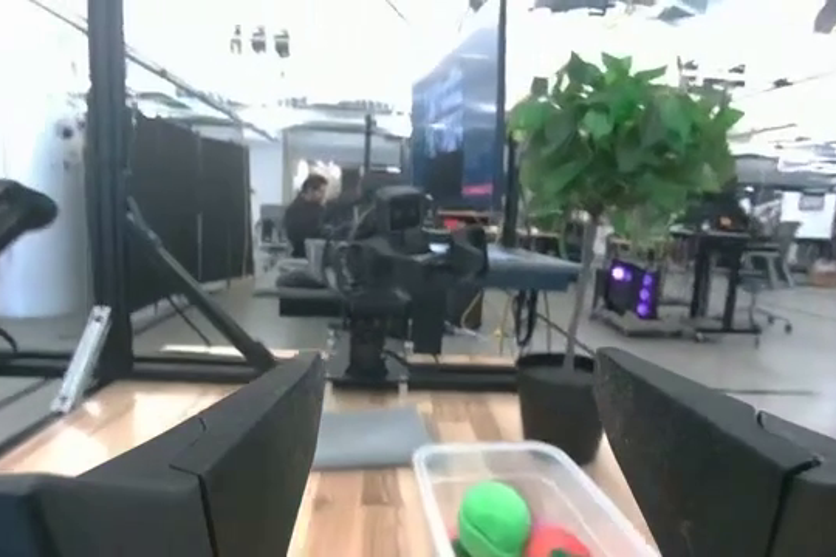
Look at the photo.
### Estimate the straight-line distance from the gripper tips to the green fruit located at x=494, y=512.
26.6 centimetres

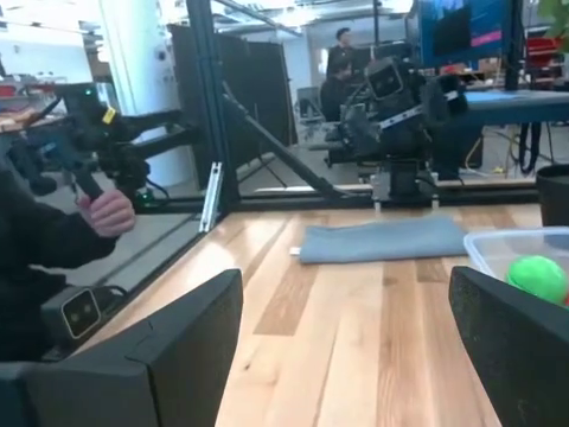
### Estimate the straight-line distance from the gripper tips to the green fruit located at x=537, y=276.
28.2 centimetres

